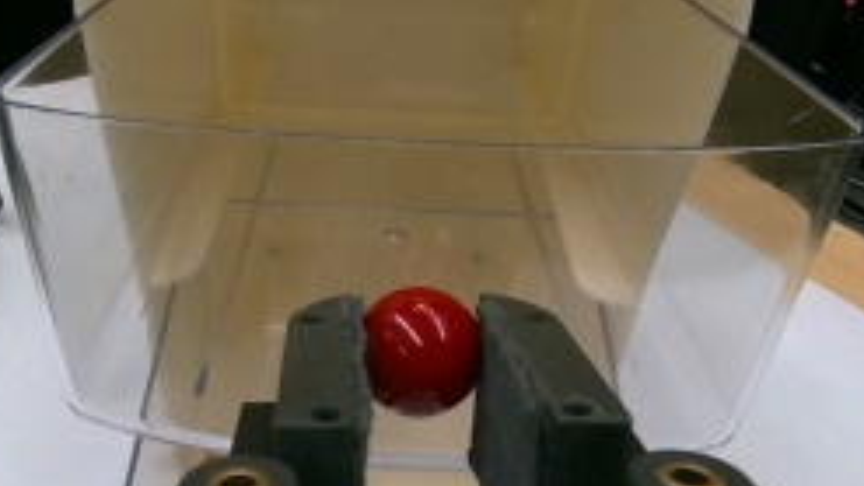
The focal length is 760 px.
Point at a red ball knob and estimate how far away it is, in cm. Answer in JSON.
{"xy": [421, 354], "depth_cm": 10.2}
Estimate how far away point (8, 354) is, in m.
0.318
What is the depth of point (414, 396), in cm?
10.5
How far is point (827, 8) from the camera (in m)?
1.531
